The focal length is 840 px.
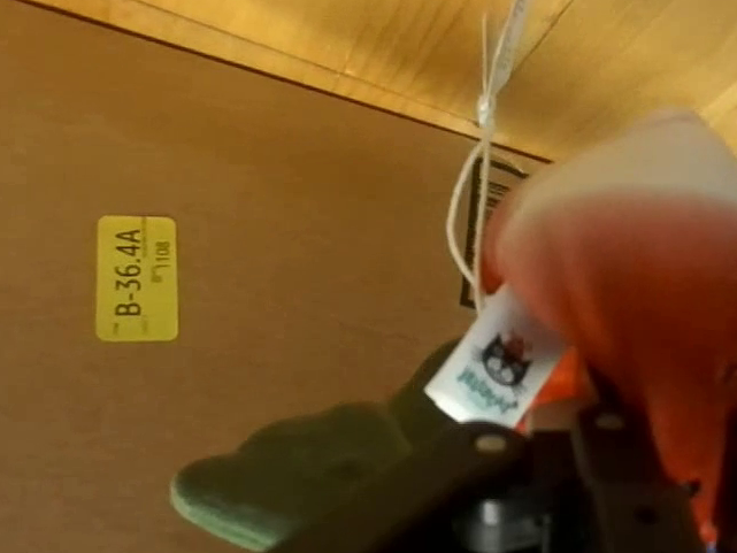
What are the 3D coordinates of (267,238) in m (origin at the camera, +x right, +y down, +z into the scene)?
(-0.037, -0.014, 0.324)

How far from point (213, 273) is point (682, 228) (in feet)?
0.660

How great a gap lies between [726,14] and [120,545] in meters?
0.270

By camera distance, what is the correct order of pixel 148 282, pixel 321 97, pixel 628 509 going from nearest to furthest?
pixel 628 509, pixel 148 282, pixel 321 97

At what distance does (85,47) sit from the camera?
1.132ft

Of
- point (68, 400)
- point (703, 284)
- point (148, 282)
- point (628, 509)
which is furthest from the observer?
point (148, 282)

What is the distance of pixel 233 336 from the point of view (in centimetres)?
30.1

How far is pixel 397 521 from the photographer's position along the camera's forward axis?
0.103 meters

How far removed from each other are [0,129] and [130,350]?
0.313ft

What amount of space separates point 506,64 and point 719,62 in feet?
0.275

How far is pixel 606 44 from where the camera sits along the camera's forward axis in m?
0.317

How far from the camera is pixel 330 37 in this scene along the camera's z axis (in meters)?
0.340

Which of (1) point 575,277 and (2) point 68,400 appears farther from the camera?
(2) point 68,400

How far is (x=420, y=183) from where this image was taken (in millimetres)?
357

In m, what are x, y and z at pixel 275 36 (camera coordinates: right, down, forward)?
(-0.036, -0.096, 0.345)

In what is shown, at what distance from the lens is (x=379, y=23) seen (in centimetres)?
32.8

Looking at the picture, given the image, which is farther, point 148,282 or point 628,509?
point 148,282

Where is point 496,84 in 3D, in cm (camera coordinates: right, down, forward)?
(5.3, -7.9, 34.4)

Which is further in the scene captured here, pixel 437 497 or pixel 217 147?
pixel 217 147

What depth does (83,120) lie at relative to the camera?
32.7 centimetres

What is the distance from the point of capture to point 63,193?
311mm

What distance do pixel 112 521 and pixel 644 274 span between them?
7.43 inches

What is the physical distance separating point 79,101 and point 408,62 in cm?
12.5
